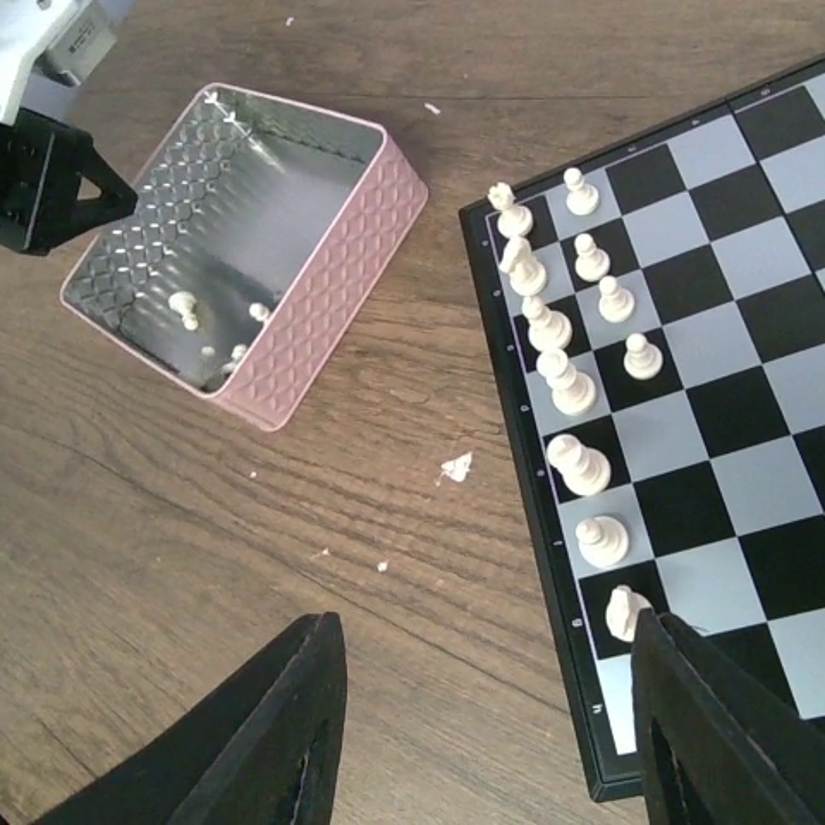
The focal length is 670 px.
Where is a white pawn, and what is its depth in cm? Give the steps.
Location: (592, 262)
Endpoints: (592, 236), (592, 281)
Size in pixels = 281 − 236 = 45 px
Physical size ≈ 2.1 cm
Distance from the camera = focal length × physical size / size in pixels = 670 × 2.1 / 45 = 31.3 cm
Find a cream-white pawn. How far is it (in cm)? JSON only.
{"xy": [641, 353], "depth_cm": 27.3}
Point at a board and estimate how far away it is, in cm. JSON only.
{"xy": [817, 490], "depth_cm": 24.7}
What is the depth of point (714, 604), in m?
0.246
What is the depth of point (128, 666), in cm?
35.6
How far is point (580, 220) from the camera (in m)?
0.327
